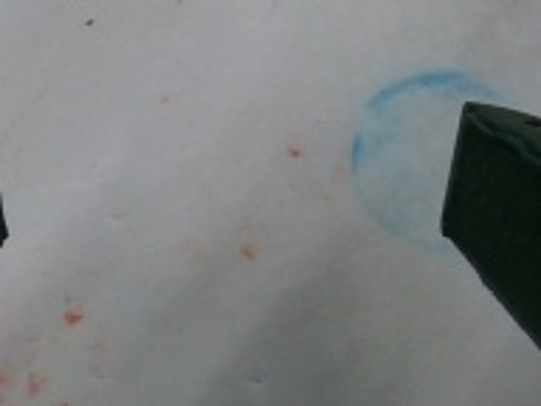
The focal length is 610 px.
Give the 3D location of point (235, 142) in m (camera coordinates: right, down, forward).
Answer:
(-0.010, -0.016, 0.163)

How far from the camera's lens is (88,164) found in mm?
166

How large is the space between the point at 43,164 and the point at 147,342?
0.062 meters

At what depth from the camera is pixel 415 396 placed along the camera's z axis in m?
0.130

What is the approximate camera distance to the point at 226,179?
0.158 metres

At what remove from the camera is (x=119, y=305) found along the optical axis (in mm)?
146

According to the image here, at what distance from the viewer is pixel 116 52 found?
0.183m

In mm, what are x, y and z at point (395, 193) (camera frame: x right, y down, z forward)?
(29, -2, 150)

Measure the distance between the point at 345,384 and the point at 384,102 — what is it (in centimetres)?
7.2

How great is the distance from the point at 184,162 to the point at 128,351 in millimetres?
51

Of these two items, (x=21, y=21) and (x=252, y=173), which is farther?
(x=21, y=21)

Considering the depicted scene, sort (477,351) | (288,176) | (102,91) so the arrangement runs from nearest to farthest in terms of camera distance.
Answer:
(477,351), (288,176), (102,91)

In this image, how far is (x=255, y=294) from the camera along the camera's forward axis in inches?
5.66

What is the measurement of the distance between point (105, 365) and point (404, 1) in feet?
0.413

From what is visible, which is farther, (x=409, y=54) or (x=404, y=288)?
(x=409, y=54)

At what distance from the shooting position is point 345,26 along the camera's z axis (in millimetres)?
175

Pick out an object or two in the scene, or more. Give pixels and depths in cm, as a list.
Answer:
- blue circle [404, 162]: 15.3 cm

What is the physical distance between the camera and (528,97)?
0.515 feet
